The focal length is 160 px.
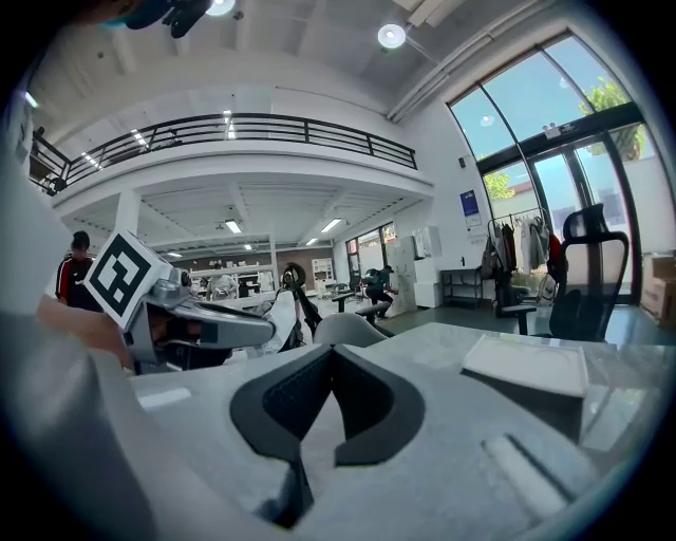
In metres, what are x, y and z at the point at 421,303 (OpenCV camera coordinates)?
(1.863, 0.785, 3.110)

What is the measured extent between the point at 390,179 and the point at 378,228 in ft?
8.586

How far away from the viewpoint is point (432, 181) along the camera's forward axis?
2988 millimetres

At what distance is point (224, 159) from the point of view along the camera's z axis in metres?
1.597

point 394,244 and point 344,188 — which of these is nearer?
point 344,188

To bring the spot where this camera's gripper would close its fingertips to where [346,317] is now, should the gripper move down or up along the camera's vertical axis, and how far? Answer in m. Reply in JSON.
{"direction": "down", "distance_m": 0.214}

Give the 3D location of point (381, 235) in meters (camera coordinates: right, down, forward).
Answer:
(1.559, -1.055, 5.091)

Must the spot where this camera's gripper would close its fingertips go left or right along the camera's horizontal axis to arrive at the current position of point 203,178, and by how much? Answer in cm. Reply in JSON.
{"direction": "left", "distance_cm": 165.9}

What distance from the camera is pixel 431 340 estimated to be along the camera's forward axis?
480 mm

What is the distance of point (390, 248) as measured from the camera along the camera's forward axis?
4026 mm

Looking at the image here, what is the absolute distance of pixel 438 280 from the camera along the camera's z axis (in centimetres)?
288.8

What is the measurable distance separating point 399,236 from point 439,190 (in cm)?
159.2

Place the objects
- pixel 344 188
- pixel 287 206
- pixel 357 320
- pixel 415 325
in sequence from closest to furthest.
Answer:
pixel 357 320 → pixel 415 325 → pixel 344 188 → pixel 287 206

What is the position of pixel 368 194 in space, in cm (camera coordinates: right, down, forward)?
(76.7, -165.0, 342.9)

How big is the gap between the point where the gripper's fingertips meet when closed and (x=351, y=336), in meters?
0.765

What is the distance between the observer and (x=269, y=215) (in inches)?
148.94

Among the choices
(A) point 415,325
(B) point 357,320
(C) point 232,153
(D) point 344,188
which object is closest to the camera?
(B) point 357,320

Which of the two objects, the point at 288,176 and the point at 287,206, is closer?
the point at 288,176

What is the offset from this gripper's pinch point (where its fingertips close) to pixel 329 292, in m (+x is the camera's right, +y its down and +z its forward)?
(-0.175, 0.768, 5.046)

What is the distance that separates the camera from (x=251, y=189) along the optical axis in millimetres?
2554

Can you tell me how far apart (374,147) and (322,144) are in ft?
3.871

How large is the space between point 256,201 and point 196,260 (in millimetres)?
3776

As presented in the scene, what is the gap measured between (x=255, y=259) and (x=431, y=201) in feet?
17.608

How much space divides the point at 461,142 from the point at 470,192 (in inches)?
43.23

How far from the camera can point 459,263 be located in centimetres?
269.4

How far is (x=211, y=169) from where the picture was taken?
1.532 m

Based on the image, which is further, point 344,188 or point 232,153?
point 344,188
